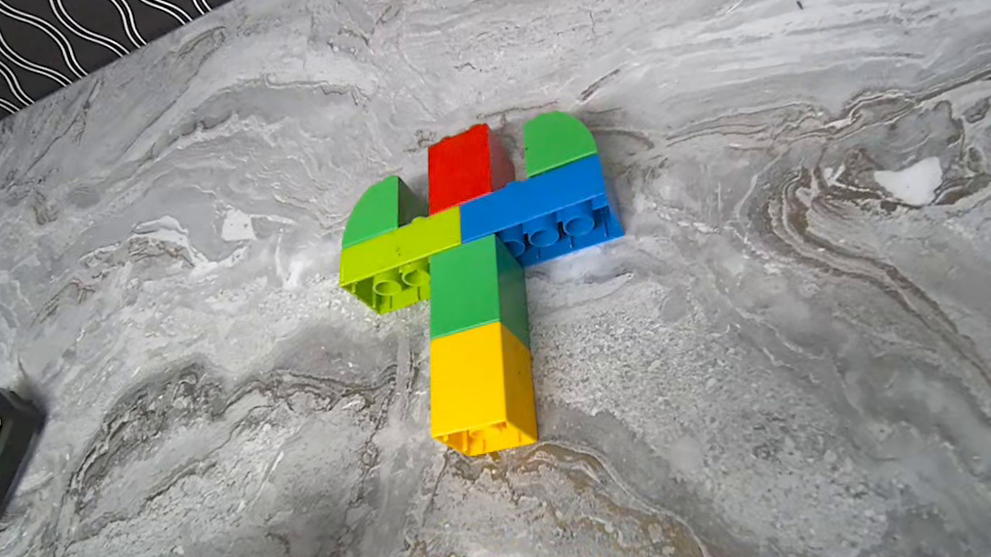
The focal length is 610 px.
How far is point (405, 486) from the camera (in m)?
0.27
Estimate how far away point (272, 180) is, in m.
0.39
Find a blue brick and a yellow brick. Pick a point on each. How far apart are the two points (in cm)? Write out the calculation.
Blue brick: at (548, 214), depth: about 25.0 cm
Yellow brick: at (481, 361), depth: about 23.6 cm
Offset across the image: about 6.1 cm
Depth offset = 25.0 - 23.6 = 1.4 cm
Distance = sqrt(offset across the image^2 + depth offset^2) = sqrt(6.1^2 + 1.4^2) = 6.3 cm
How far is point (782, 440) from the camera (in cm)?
21.4
